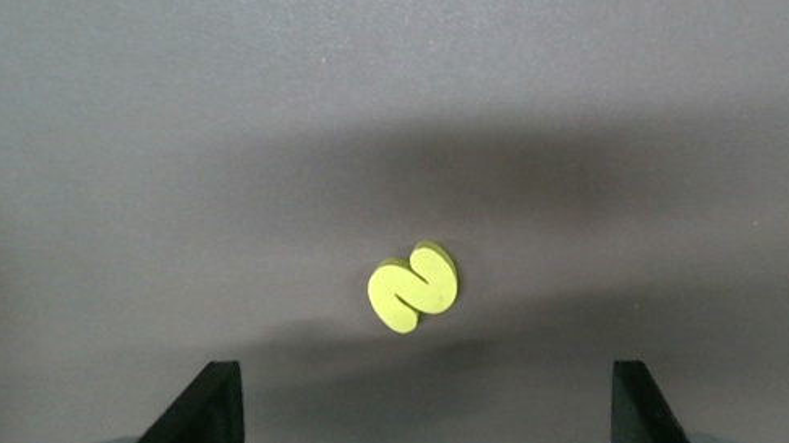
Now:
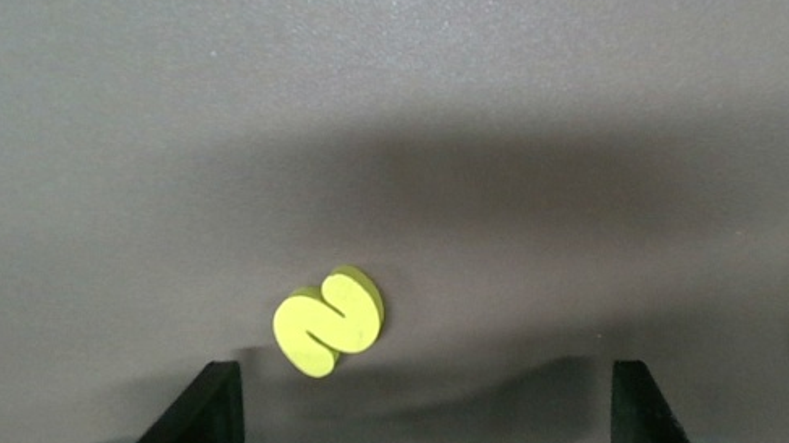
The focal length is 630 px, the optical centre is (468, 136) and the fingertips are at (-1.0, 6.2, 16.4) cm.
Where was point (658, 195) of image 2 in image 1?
[678, 186]
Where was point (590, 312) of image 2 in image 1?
[629, 285]
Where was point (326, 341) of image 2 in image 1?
[411, 303]
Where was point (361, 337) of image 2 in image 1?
[441, 300]
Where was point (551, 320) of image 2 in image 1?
[597, 291]
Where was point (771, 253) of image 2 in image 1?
[781, 240]
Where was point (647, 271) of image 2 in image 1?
[675, 253]
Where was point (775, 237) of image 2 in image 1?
[784, 227]
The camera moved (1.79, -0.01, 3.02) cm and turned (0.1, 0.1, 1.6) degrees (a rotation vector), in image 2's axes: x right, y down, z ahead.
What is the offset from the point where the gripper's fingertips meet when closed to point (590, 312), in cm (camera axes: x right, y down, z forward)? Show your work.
In image 1: (629, 285)
Lens distortion: small
With the camera's turn undone = (629, 285) rotated by (-0.1, -0.1, -1.6) degrees = (632, 282)
Shift in x = 632 - 590 = 42 px
Pixels from centre = 632 - 468 = 164 px
Depth = (focal length × move right - pixels from centre × move ahead) / shift = (630 × 1.79 - 164 × 3.02) / 42 = (1127.7 - 495.28) / 42 = 632.42 / 42 = 15.1 cm
Right of the camera = (x - centre x) × depth / focal length = (590 - 468) × 15.1 / 630 = 2.9 cm
Down from the camera = (y - centre y) × depth / focal length = (312 - 136) × 15.1 / 630 = 4.2 cm
From the fingertips = (right, down, depth) - fingertips = (2.9, 4.2, 15.1) - (-1.0, 6.2, 16.4) = (3.9, -2.0, -1.3) cm
Is that point where the fingertips would close? no
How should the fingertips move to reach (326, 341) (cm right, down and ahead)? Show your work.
In image 1: (411, 303)
Lens distortion: small
With the camera's turn undone = (411, 303) rotated by (-0.1, -0.1, -1.6) degrees = (415, 306)
Shift in x = 415 - 326 = 89 px
Pixels from centre = 415 - 468 = -53 px
Depth = (focal length × move right - pixels from centre × move ahead) / shift = (630 × 1.79 - (-53) × 3.02) / 89 = (1127.7 - (-160.06)) / 89 = 1287.76 / 89 = 14.5 cm
Right of the camera = (x - centre x) × depth / focal length = (326 - 468) × 14.5 / 630 = -3.3 cm
Down from the camera = (y - centre y) × depth / focal length = (341 - 136) × 14.5 / 630 = 4.7 cm
From the fingertips = (right, down, depth) - fingertips = (-3.3, 4.7, 14.5) - (-1.0, 6.2, 16.4) = (-2.3, -1.5, -1.9) cm
Is that point where the fingertips would close? maybe
